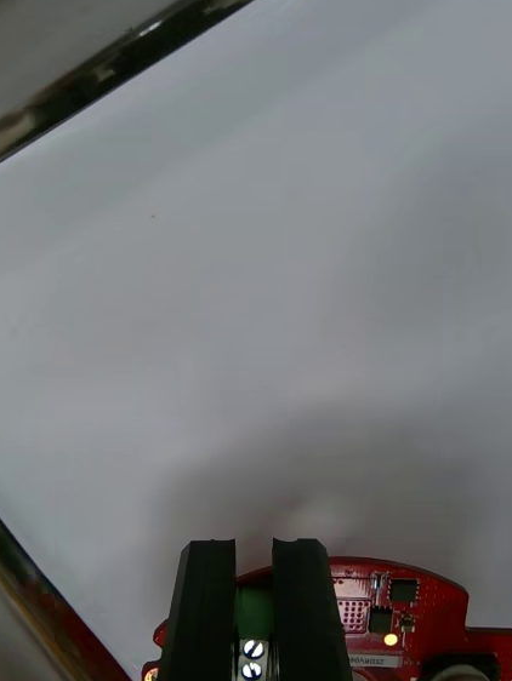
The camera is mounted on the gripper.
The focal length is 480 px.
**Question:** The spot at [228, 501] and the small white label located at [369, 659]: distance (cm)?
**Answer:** 5.2cm

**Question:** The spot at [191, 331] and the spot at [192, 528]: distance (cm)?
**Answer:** 5.6cm

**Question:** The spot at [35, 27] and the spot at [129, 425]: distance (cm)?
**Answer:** 9.9cm

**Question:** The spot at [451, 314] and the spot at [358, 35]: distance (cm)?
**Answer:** 7.3cm

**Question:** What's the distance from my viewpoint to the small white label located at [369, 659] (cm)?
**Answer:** 11.9cm

